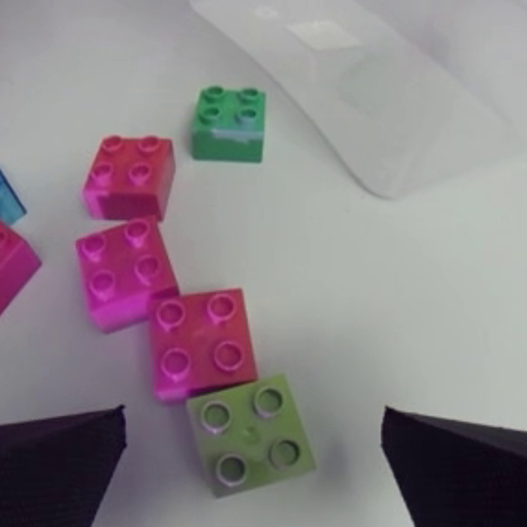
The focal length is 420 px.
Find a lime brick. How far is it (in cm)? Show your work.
Location: (259, 441)
Edges: (198, 450), (299, 421)
Apparent span = √((299 - 198)² + (450 - 421)²) = 105 px
Physical span ≈ 3.1 cm
Depth = focal length × physical span / apparent span = 420 × 3.1 / 105 = 12.4 cm
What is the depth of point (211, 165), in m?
0.184
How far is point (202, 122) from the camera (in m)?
0.170
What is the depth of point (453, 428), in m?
0.074
